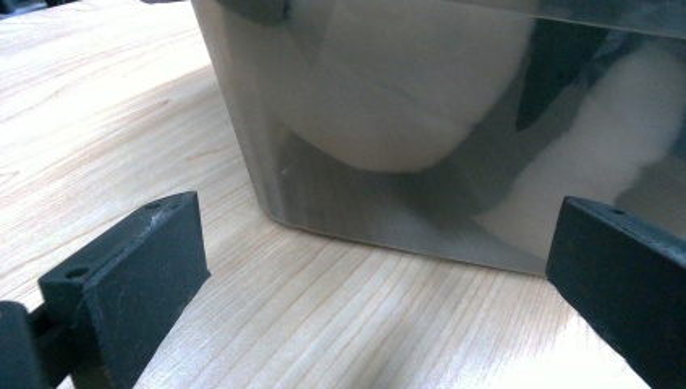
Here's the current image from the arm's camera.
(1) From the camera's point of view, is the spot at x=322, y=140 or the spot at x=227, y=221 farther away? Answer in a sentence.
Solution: Ranking the spot at x=227, y=221 and the spot at x=322, y=140 by depth, the farther comes out as the spot at x=227, y=221.
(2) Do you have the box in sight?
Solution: Yes.
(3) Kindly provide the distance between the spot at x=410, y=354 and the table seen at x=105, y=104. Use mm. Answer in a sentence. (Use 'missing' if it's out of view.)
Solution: Measured point to point, the spot at x=410, y=354 and the table seen at x=105, y=104 are 240 mm apart.
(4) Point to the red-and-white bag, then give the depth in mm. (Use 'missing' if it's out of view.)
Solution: missing
